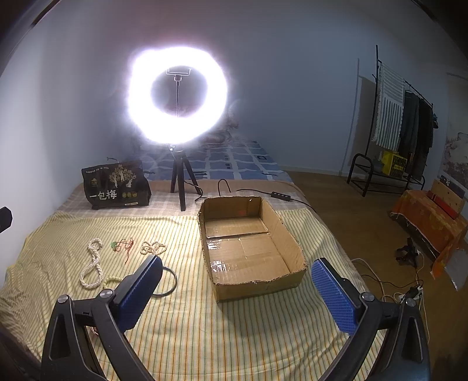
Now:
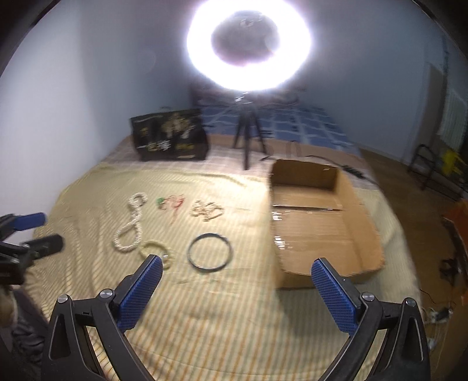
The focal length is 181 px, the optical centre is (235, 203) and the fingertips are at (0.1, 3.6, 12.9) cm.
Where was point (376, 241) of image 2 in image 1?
[298, 250]
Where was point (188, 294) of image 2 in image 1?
[147, 316]
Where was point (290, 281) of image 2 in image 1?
[229, 294]
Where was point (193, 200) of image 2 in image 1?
[141, 241]
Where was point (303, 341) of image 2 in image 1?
[250, 340]
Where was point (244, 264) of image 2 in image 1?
[188, 287]
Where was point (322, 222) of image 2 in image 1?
[250, 245]
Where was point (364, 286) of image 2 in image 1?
[297, 288]
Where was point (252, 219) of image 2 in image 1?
[190, 251]
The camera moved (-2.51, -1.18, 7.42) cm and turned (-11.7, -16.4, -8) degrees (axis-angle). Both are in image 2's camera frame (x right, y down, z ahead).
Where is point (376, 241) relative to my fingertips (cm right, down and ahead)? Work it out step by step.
In image 1: (298, 250)
Lens distortion: too large to triangulate
Depth by eye ≈ 21.8 cm
Right of the camera ≈ 22.5 cm
Down from the camera ≈ 5.9 cm
Offset = (right, down, depth) - fingertips = (22.5, 5.9, 21.8) - (0.1, 3.6, 12.9) = (22.4, 2.3, 8.9) cm
Between the fingers? no
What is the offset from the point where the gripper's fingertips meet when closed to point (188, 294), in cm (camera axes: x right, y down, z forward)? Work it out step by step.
In image 1: (147, 316)
Lens distortion: too large to triangulate
Depth by eye ≈ 23.0 cm
Right of the camera ≈ -6.8 cm
Down from the camera ≈ 13.0 cm
Offset = (right, down, depth) - fingertips = (-6.8, 13.0, 23.0) - (0.1, 3.6, 12.9) = (-6.9, 9.4, 10.1) cm
Between the fingers? no
